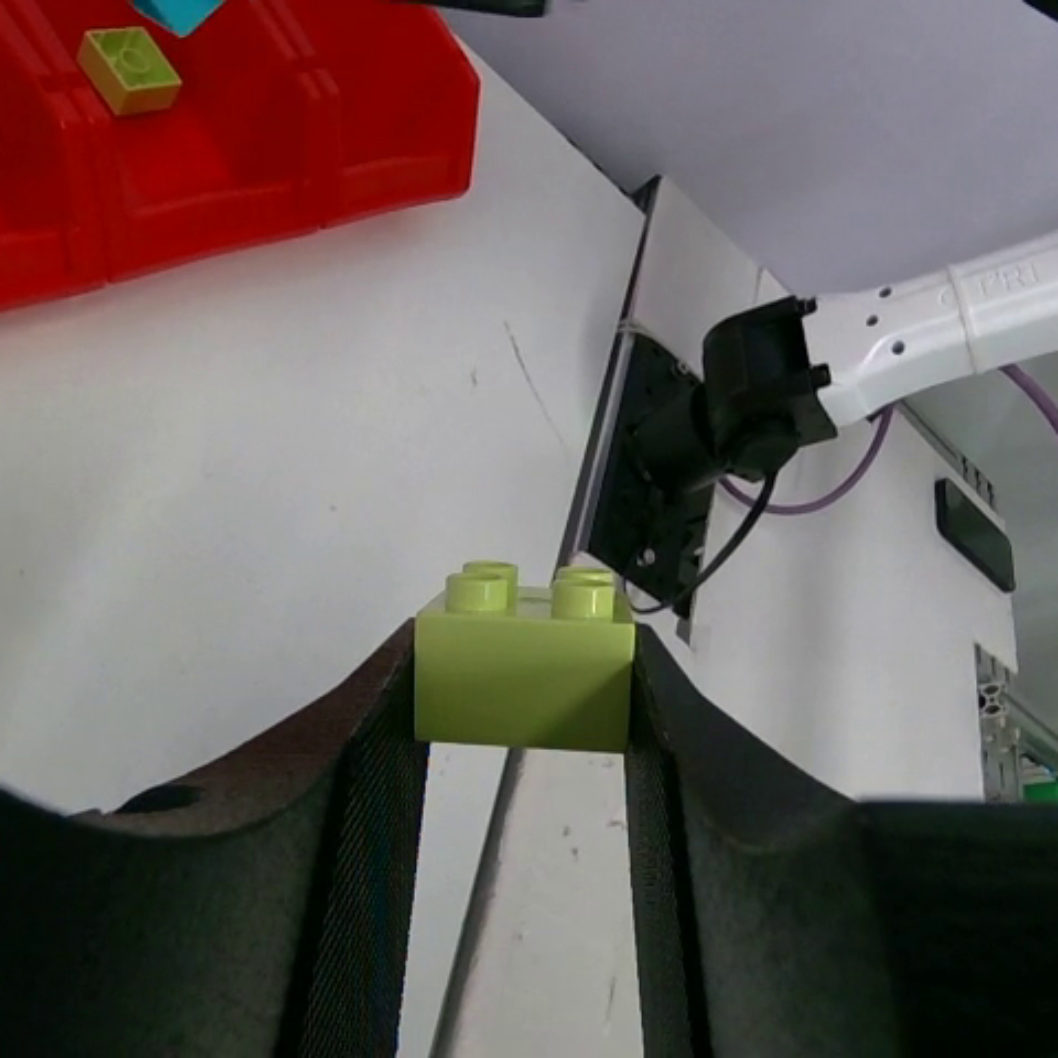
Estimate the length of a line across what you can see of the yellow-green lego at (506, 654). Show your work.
Actual size ≈ 3.2 cm
Endpoints: (416, 649), (631, 661)
Size in pixels = √((631 − 416)² + (661 − 649)²) = 215 px
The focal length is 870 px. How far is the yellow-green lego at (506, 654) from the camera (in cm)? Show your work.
Depth = focal length × actual size / size in pixels = 870 × 3.2 / 215 = 12.9 cm
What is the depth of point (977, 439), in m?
1.02
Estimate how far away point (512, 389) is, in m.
0.54
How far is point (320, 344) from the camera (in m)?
0.46
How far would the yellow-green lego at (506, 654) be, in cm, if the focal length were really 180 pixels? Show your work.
Depth = focal length × actual size / size in pixels = 180 × 3.2 / 215 = 2.7 cm
